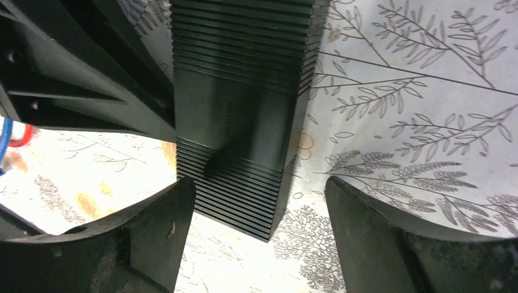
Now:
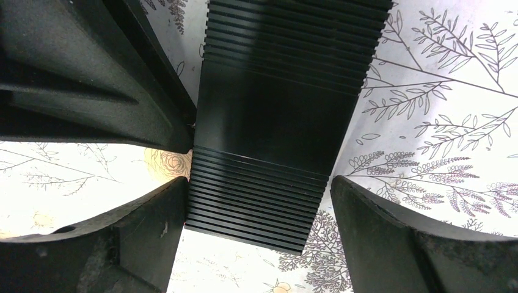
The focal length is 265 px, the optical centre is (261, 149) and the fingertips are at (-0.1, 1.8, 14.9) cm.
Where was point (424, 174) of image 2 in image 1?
[407, 178]
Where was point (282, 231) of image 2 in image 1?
[251, 218]
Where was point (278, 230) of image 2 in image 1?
[247, 216]
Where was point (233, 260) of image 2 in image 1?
[235, 242]
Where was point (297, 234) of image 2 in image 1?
[263, 223]
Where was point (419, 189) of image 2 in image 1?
[405, 194]
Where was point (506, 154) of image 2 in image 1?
[508, 162]
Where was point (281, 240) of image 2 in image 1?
[253, 227]
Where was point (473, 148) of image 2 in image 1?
[464, 152]
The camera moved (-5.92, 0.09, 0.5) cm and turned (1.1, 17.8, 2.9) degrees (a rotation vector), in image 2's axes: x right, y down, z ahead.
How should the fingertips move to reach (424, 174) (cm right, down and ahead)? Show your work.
Same point in image 1: (407, 178)
Lens distortion: small
Without the rotation = (407, 178) rotated by (-1.1, -17.8, -2.9) degrees = (314, 175)
Parallax in x = 314 - 424 = -110 px
Pixels from centre = 314 - 261 = 53 px
Depth = (focal length · move right - pixels from centre · move ahead) / parallax = (265 · (-5.92) - 53 · 0.5) / (-110) = (-1568.8 - 26.5) / (-110) = -1595.3 / (-110) = 14.5 cm
Right of the camera = (x - centre x) · depth / focal length = (424 - 261) · 14.5 / 265 = 8.9 cm
Down from the camera = (y - centre y) · depth / focal length = (174 - 149) · 14.5 / 265 = 1.4 cm
From the fingertips = (right, down, depth) - fingertips = (8.9, 1.4, 14.5) - (-0.1, 1.8, 14.9) = (9.0, -0.4, -0.4) cm
Between the fingers? no
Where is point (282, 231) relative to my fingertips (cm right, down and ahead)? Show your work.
Same point in image 1: (251, 218)
Lens distortion: small
Without the rotation = (251, 218) rotated by (-1.1, -17.8, -2.9) degrees = (169, 231)
Parallax in x = 169 - 282 = -113 px
Pixels from centre = 169 - 261 = -92 px
Depth = (focal length · move right - pixels from centre · move ahead) / parallax = (265 · (-5.92) - (-92) · 0.5) / (-113) = (-1568.8 - (-46)) / (-113) = -1522.8 / (-113) = 13.5 cm
Right of the camera = (x - centre x) · depth / focal length = (282 - 261) · 13.5 / 265 = 1.1 cm
Down from the camera = (y - centre y) · depth / focal length = (231 - 149) · 13.5 / 265 = 4.2 cm
From the fingertips = (right, down, depth) - fingertips = (1.1, 4.2, 13.5) - (-0.1, 1.8, 14.9) = (1.2, 2.4, -1.4) cm
Between the fingers? maybe
